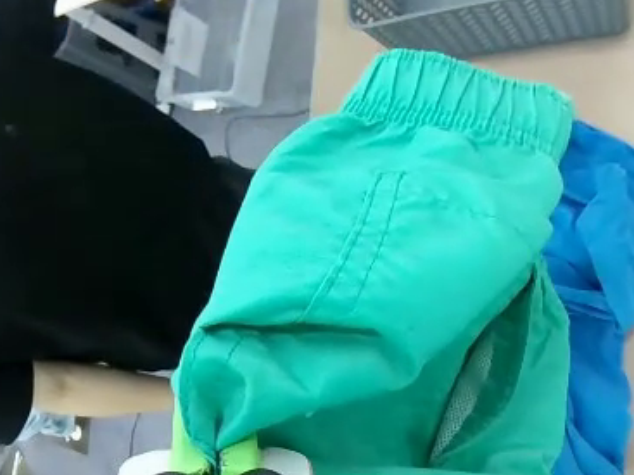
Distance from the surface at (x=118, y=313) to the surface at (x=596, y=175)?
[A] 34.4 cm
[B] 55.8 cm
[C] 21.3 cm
[B]
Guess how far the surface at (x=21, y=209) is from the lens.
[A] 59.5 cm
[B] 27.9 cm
[A]
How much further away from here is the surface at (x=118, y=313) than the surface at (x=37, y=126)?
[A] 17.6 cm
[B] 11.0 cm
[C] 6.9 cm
[B]
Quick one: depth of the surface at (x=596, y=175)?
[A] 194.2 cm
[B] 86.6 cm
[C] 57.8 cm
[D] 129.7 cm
[C]
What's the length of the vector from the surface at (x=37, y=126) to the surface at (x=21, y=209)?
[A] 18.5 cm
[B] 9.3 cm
[B]
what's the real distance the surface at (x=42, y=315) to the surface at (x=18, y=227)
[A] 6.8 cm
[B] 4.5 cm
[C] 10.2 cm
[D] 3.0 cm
[C]
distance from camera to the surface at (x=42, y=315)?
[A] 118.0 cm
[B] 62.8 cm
[B]
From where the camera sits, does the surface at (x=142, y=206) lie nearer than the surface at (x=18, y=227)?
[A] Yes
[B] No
[B]
